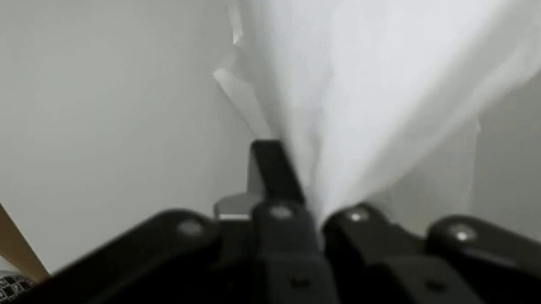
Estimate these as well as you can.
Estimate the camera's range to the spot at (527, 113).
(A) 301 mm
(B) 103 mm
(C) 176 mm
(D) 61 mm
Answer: (A) 301 mm
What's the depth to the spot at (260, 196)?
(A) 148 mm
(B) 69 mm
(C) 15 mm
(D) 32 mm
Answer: (A) 148 mm
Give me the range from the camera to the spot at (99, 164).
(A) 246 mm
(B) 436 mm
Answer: (B) 436 mm
